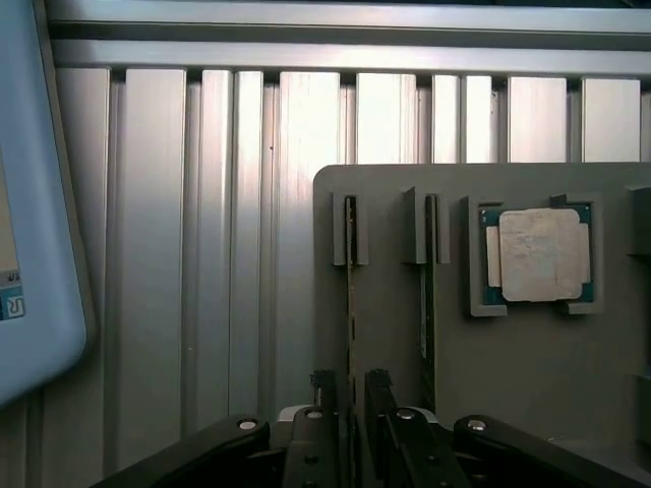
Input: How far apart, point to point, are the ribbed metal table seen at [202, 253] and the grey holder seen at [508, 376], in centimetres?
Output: 16.6 centimetres
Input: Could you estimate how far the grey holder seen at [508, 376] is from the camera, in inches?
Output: 7.8 inches
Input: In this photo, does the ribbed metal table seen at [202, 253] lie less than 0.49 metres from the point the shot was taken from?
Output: Yes
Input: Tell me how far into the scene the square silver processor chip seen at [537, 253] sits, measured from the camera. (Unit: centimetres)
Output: 18.7 centimetres
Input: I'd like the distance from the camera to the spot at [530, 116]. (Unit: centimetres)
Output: 20.9 centimetres
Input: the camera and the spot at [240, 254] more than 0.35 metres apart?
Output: No
